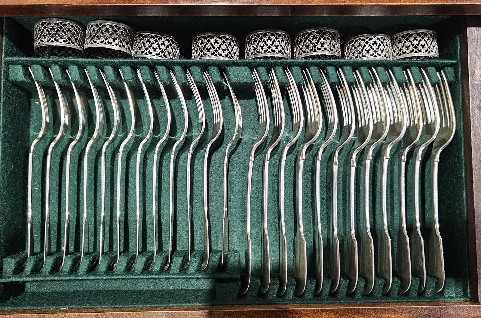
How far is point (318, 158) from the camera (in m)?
0.287
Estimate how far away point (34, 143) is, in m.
0.286
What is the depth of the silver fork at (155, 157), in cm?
29.0
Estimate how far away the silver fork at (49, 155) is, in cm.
28.9
